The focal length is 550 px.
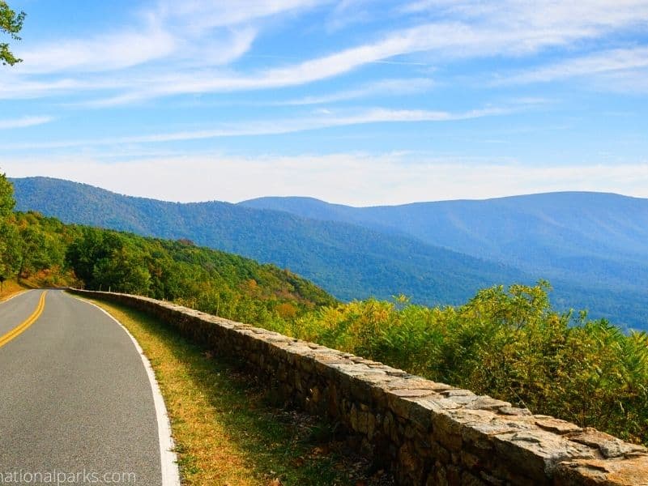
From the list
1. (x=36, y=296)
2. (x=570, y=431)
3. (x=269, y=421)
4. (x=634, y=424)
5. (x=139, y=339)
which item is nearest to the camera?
(x=570, y=431)

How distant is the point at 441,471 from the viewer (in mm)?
4397

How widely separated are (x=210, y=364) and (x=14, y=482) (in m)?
7.11

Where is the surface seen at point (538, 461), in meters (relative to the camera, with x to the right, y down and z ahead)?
(1.34, 1.37, 3.39)

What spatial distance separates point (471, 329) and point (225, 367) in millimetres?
5847

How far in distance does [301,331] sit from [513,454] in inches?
425

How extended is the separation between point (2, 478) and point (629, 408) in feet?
19.7

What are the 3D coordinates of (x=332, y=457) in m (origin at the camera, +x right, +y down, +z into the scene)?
(0.10, 2.35, 6.04)

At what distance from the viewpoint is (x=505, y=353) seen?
7108 millimetres

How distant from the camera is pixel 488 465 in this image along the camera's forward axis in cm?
386

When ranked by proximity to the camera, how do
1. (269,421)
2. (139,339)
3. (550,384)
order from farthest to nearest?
1. (139,339)
2. (269,421)
3. (550,384)

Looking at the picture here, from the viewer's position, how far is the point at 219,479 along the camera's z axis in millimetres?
5368

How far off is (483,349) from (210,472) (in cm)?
394

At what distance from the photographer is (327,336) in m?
12.4

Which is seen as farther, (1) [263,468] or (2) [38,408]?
(2) [38,408]

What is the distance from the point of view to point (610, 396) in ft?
18.3

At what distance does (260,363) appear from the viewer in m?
9.91

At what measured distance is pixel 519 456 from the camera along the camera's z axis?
11.6 ft

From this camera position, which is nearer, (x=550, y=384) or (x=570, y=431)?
(x=570, y=431)

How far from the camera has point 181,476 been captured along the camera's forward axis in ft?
17.5

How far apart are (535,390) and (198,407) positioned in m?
4.81

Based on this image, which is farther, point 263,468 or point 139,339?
point 139,339

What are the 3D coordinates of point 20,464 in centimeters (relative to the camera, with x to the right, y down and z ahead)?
(-292, 214, 547)
